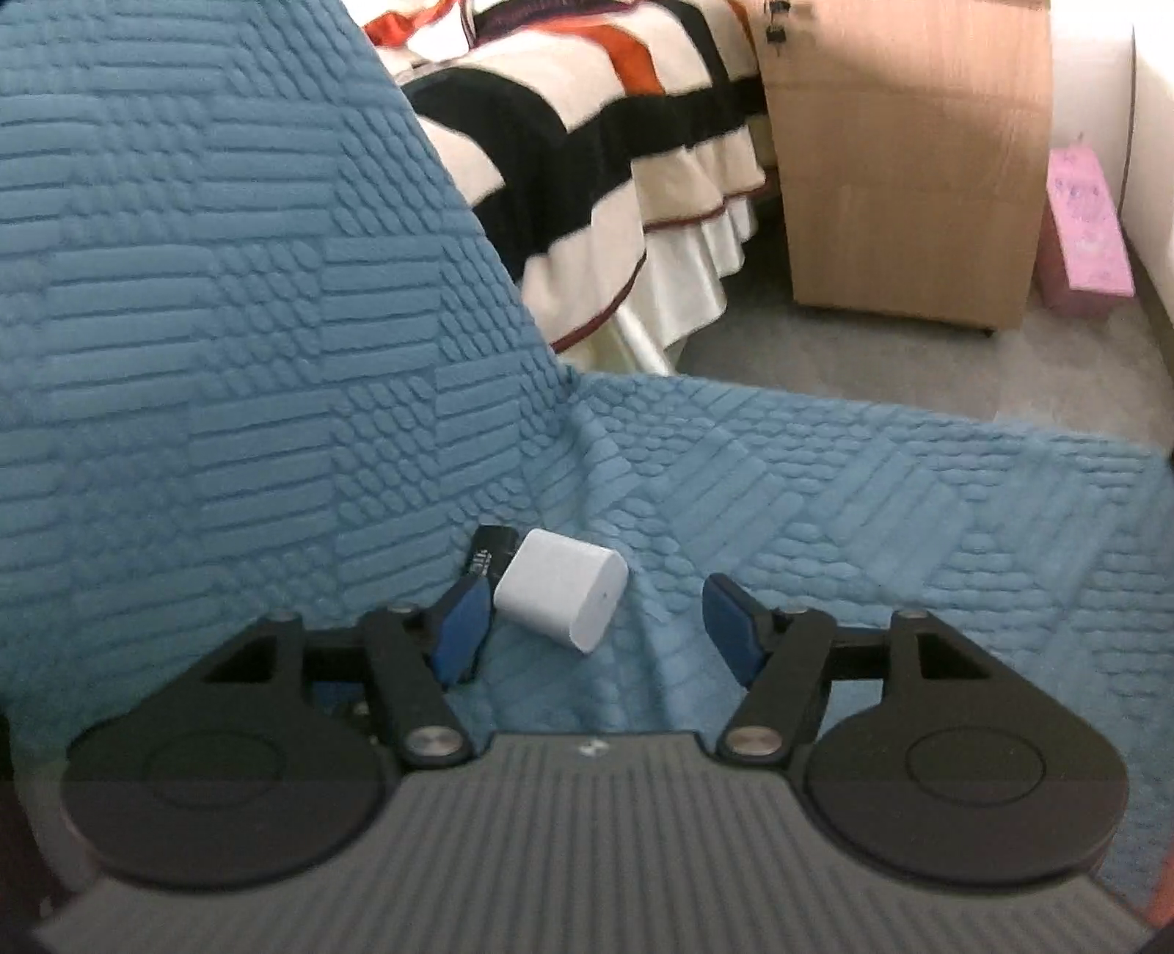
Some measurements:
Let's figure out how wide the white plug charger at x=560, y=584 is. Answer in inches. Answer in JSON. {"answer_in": 2.0}
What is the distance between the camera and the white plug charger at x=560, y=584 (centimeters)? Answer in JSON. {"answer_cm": 23.2}
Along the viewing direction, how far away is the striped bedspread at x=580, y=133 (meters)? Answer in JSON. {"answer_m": 0.414}
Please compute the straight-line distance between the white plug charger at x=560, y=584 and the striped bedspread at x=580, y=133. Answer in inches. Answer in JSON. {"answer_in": 15.2}
